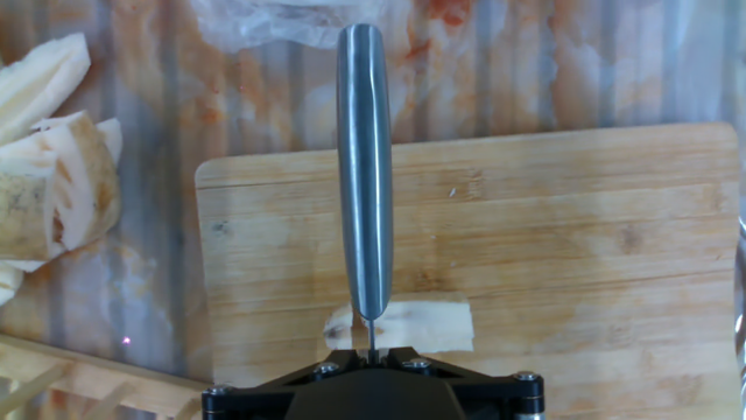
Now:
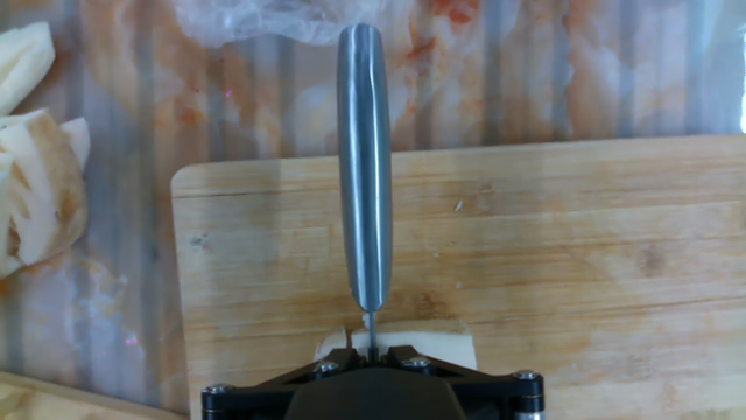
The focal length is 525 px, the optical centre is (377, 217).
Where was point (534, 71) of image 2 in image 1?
[521, 68]
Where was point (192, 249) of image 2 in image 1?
[215, 234]
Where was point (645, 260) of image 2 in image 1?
[623, 239]
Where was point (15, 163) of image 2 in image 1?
[59, 160]
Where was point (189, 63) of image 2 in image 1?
[208, 67]
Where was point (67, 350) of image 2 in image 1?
[104, 326]
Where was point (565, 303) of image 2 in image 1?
[551, 279]
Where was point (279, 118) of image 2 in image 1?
[289, 115]
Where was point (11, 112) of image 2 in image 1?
[52, 114]
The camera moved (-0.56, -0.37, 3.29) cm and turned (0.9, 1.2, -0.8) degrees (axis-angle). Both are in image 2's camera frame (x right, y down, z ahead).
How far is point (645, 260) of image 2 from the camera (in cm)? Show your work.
In image 1: (623, 239)
Lens distortion: small
Without the rotation = (623, 239) rotated by (-0.9, -1.2, 0.8) degrees = (610, 250)
Disparity in x = 610 − 645 = -35 px
Pixels from centre = 610 − 377 = 233 px
Depth = (focal length × move right − pixels from centre × move ahead) ÷ disparity = (525 × (-0.56) − 233 × 3.29) ÷ (-35) = (-294 − 766.57) ÷ (-35) = -1060.57 ÷ (-35) = 30.3 cm
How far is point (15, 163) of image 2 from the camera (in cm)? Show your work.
In image 1: (59, 160)
Lens distortion: small
Without the rotation = (59, 160) rotated by (-0.9, -1.2, 0.8) degrees = (45, 163)
Disparity in x = 45 − 15 = 30 px
Pixels from centre = 45 − 377 = -332 px
Depth = (focal length × move right − pixels from centre × move ahead) ÷ disparity = (525 × (-0.56) − (-332) × 3.29) ÷ 30 = (-294 − (-1092.28)) ÷ 30 = 798.28 ÷ 30 = 26.6 cm
